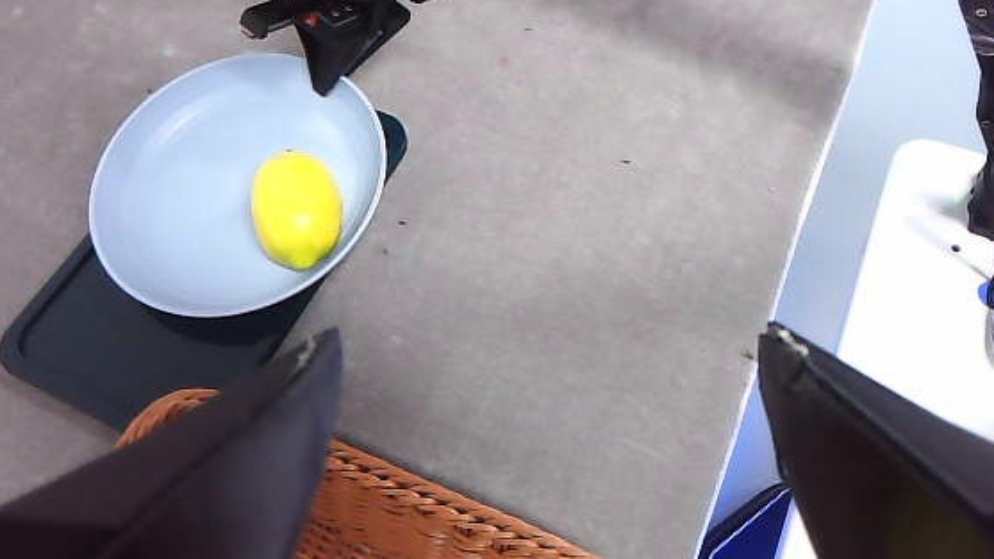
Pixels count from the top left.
What's the straight distance from the plate at (184, 179) over to the lemon at (298, 208)? In centimeters, please.

Approx. 13.3 centimetres.

Could you tell me the width of the lemon? In centimeters, please.

Approx. 5.7 centimetres.

What's the camera depth reading for the plate? In centimeters, please.

Approx. 58.6 centimetres.

How far into the scene is the lemon, counting from the camera? In centimeters, please.

Approx. 50.8 centimetres.

